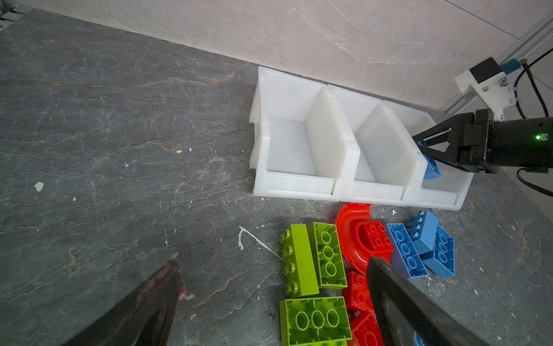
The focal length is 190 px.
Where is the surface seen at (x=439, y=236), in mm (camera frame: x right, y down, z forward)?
(242, 99, 286)

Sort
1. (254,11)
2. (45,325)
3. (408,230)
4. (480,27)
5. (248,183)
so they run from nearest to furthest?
(45,325) → (248,183) → (408,230) → (254,11) → (480,27)

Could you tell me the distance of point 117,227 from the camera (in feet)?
0.627

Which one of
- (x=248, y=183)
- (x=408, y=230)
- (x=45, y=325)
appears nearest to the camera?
(x=45, y=325)

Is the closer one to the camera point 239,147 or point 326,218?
point 326,218

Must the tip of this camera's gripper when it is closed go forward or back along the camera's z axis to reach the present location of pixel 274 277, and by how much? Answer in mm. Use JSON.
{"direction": "forward", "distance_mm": 115}

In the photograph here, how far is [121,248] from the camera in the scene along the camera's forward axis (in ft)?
0.599

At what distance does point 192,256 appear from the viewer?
0.196 m

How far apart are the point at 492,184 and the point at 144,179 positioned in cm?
73.3

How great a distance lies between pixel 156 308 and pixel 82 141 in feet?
0.818

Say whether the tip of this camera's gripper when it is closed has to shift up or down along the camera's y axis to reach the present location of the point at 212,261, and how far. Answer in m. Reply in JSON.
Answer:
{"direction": "down", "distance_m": 0.042}

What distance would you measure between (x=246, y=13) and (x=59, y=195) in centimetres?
42.8

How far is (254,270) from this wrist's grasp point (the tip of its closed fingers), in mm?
127

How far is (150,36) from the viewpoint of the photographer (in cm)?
38.8

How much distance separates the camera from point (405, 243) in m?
0.265

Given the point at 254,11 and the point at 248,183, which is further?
the point at 254,11

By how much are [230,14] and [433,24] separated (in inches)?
19.79

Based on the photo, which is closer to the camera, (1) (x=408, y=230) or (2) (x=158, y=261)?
(2) (x=158, y=261)

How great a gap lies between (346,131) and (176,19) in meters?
0.413

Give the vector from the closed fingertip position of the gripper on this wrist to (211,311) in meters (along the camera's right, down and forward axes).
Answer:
(-0.059, 0.074, 0.082)

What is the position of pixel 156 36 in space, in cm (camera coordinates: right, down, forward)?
(-26.0, -26.0, 41.9)

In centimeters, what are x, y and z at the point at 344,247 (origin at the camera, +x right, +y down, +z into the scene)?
(8.5, 9.6, 24.1)

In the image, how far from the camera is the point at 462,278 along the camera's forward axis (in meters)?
0.289

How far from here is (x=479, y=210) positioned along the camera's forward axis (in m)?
0.400

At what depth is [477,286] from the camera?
28.8cm

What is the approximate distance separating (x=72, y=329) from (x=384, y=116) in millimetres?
446

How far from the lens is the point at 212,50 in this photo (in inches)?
17.82
